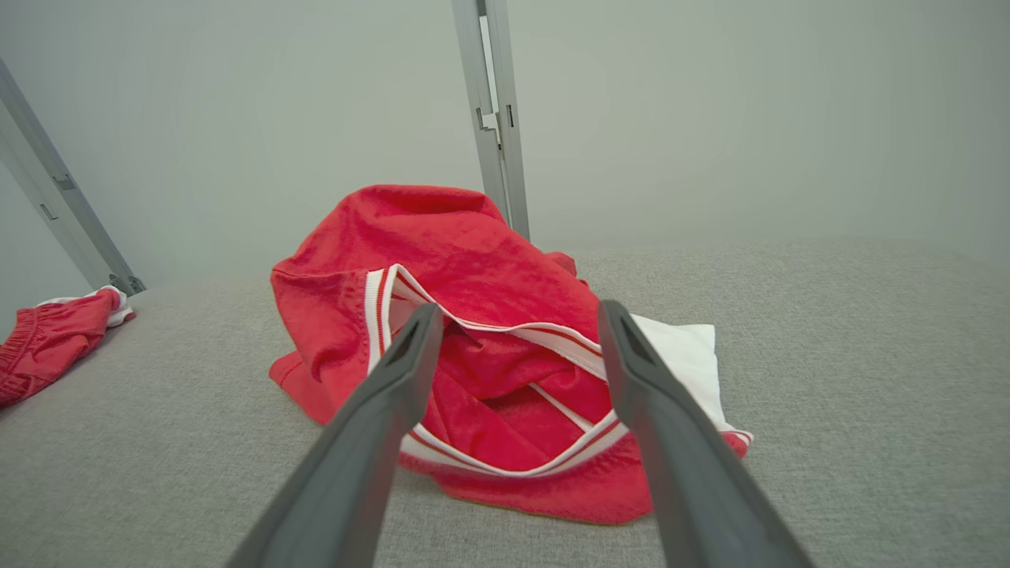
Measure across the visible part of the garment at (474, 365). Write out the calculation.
Real size ≈ 13.6 cm
Endpoints: (416, 470), (539, 251)
Size in the image = sqrt((539 - 416)^2 + (470 - 251)^2) = 251 px
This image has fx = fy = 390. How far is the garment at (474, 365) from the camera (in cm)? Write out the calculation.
Depth = focal length * real size / size in the image = 390 * 13.6 / 251 = 21.1 cm
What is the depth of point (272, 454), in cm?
24.0
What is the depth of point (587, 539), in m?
0.18
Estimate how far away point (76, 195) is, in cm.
84.9
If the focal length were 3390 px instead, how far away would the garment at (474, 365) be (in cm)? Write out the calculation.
Depth = focal length * real size / size in the image = 3390 * 13.6 / 251 = 183.7 cm
